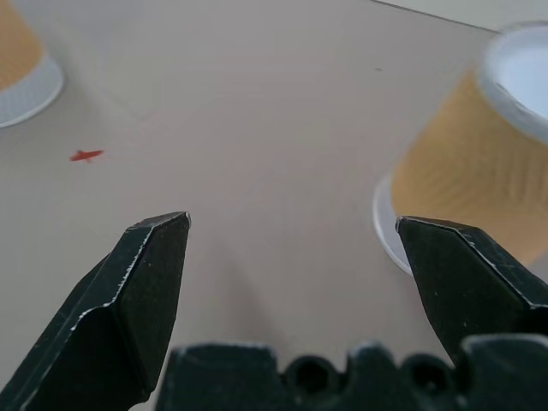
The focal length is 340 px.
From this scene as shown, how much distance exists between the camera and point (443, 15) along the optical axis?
0.867 feet

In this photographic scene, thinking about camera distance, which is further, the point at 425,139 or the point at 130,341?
the point at 425,139

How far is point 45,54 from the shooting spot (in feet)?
0.74

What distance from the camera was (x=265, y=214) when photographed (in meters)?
0.16

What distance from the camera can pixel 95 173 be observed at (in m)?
0.17

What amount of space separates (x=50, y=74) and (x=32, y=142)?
0.06 m

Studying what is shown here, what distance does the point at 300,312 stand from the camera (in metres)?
0.14

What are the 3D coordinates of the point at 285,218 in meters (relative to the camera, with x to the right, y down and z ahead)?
(0.008, 0.007, 0.161)

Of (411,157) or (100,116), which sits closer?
(411,157)

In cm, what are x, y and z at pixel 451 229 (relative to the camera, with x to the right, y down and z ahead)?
(4.3, 0.6, 7.8)

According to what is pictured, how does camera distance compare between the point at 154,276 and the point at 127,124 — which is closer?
the point at 154,276

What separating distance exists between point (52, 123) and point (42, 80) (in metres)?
0.04

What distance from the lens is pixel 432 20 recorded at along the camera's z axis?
0.26m

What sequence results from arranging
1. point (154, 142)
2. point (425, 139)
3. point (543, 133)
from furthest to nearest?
point (154, 142) > point (425, 139) > point (543, 133)

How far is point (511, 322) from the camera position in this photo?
60mm

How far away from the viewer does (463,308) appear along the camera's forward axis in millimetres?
72

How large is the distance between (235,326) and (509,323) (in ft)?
0.31

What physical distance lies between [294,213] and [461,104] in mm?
83

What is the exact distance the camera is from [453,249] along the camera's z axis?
0.07 metres

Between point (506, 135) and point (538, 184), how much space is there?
1.6 cm

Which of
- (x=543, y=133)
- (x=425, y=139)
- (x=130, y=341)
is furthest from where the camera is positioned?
(x=425, y=139)

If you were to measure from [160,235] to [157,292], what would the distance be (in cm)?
1.3

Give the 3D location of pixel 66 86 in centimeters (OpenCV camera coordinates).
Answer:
(-12.8, -7.5, 21.0)
